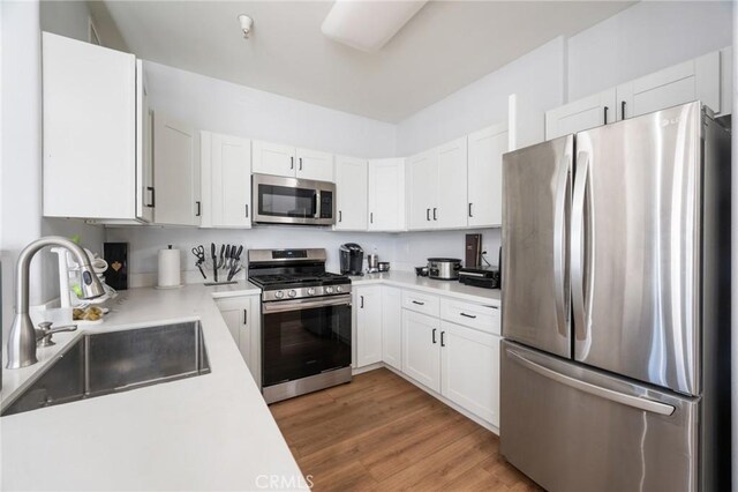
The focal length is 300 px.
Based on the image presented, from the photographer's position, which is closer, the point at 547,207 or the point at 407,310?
the point at 547,207

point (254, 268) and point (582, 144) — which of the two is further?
point (254, 268)

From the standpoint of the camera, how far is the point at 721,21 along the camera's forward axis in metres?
1.62

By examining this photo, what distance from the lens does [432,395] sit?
247 centimetres

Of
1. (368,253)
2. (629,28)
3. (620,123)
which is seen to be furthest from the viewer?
(368,253)

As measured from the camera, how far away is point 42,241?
2.72ft

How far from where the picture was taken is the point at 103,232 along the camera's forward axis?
2.23m

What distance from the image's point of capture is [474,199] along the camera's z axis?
97.4 inches

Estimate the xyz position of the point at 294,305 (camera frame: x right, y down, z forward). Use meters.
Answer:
(-0.60, 0.48, 2.41)

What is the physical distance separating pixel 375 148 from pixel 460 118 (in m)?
1.13

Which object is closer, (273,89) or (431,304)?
(431,304)

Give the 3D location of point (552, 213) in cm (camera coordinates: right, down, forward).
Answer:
(88, -16, 142)

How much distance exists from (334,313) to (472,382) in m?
1.22

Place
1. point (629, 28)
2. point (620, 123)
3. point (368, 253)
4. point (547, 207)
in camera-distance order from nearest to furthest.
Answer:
point (620, 123) < point (547, 207) < point (629, 28) < point (368, 253)

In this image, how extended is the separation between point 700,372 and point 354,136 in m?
3.37

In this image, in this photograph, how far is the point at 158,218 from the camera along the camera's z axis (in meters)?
2.03

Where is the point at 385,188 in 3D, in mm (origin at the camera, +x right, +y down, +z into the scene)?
(185, -630, 3271)

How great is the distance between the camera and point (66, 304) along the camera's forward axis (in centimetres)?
121

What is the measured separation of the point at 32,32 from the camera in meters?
1.23

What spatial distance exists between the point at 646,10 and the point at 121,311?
357 centimetres

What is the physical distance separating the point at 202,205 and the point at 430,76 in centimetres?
231

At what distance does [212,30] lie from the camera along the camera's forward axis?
212cm

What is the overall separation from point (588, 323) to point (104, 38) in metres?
3.57
